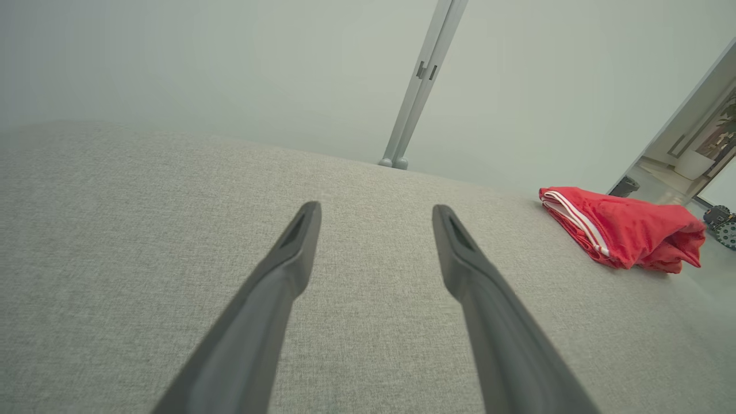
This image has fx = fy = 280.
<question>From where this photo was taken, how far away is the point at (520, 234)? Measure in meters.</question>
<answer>0.375 m</answer>
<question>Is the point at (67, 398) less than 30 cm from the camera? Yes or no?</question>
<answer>Yes</answer>
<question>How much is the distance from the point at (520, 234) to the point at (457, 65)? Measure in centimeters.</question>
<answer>47.6 cm</answer>
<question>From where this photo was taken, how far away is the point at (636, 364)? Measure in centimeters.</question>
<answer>25.1 cm</answer>
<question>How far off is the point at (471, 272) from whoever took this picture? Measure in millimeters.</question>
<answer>75 mm</answer>
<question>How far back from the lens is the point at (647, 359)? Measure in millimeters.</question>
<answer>261 mm</answer>
